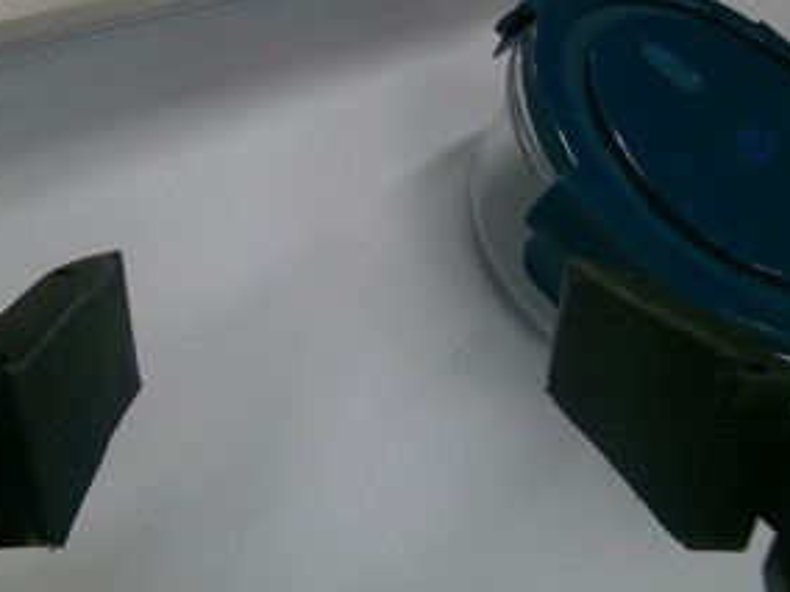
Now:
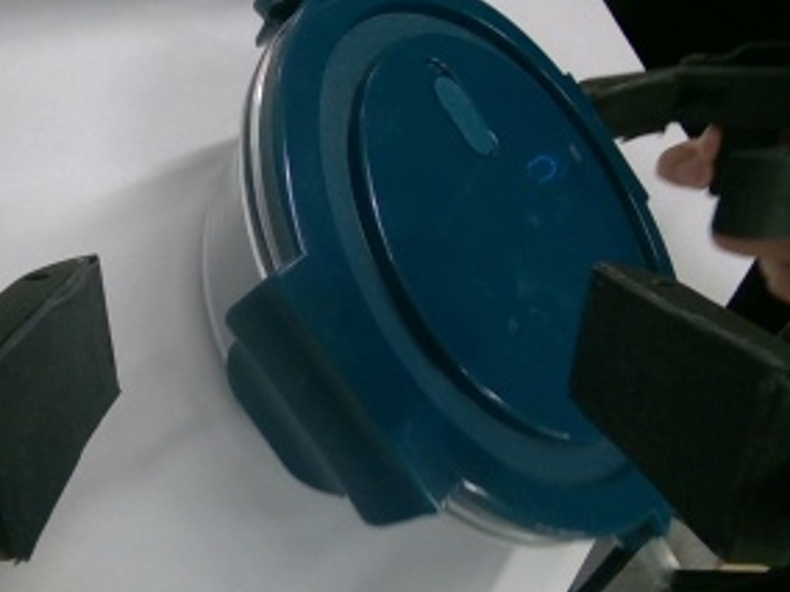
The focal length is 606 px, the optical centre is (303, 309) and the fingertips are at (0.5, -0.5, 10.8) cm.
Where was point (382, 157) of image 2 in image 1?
[615, 106]
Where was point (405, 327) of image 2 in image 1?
[657, 209]
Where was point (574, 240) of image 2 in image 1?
out of view
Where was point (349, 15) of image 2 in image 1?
[567, 17]
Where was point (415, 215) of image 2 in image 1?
[649, 140]
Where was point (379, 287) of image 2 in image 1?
[633, 184]
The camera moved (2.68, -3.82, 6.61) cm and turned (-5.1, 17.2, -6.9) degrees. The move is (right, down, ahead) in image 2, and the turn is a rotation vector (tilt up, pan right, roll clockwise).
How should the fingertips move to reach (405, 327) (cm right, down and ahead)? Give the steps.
Same point in image 1: (657, 209)
Lens distortion: small
Without the rotation = (657, 209) rotated by (5.1, -17.2, 6.9) degrees = (459, 196)
Disparity in y = 196 - 327 = -131 px
Pixels from centre = 196 - 309 = -113 px
Depth = (focal length × move down - pixels from centre × move ahead) / disparity = (606 × (-3.82) - (-113) × 6.61) / (-131) = (-2314.92 - (-746.93)) / (-131) = -1567.99 / (-131) = 12.0 cm
Right of the camera = (x - centre x) × depth / focal length = (405 - 303) × 12.0 / 606 = 2.0 cm
Down from the camera = (y - centre y) × depth / focal length = (327 - 309) × 12.0 / 606 = 0.4 cm
Offset = (right, down, depth) - fingertips = (2.0, 0.4, 12.0) - (0.5, -0.5, 10.8) = (1.5, 0.9, 1.2) cm
Would closing now pinch that exact spot? maybe
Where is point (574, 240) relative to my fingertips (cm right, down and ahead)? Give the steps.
Same point in image 1: out of view, so can't triangulate
Estimated depth ≈ 16.0 cm
Right of the camera = (x - centre x) × depth / focal length = (574 - 303) × 16.0 / 606 = 7.2 cm
Down from the camera = (y - centre y) × depth / focal length = (240 - 309) × 16.0 / 606 = -1.8 cm
Offset = (right, down, depth) - fingertips = (7.2, -1.8, 16.0) - (0.5, -0.5, 10.8) = (6.7, -1.3, 5.2) cm
Would closing now pinch that exact spot? no
